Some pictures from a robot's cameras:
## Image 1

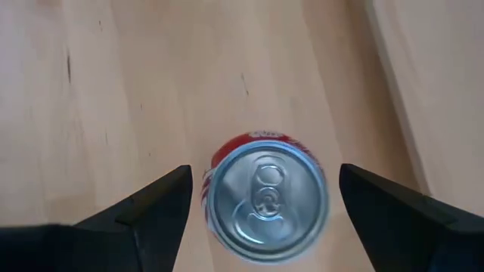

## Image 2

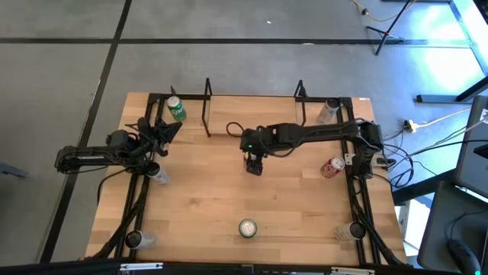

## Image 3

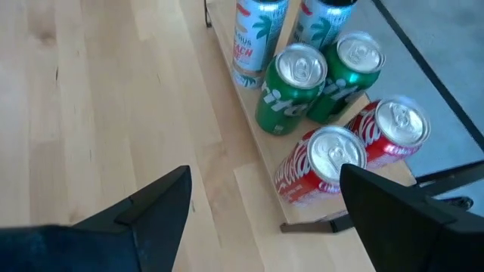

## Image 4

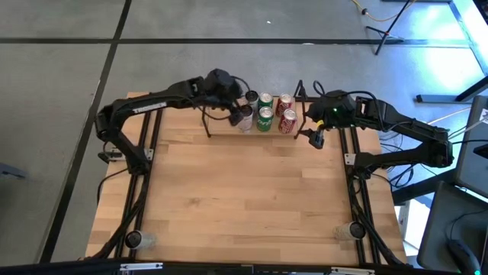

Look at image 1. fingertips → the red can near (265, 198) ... 0.011 meters
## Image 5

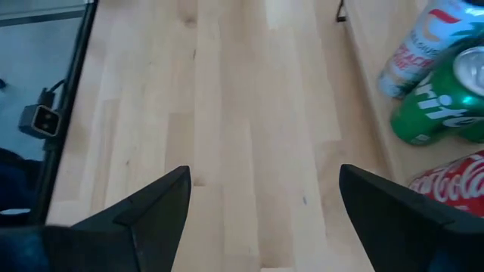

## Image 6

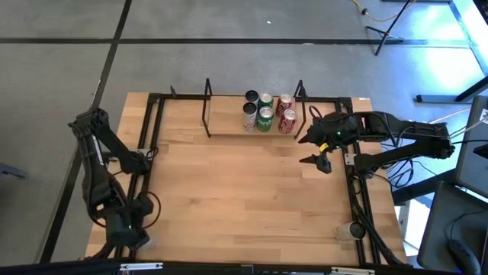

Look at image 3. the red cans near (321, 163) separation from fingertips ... 0.123 meters
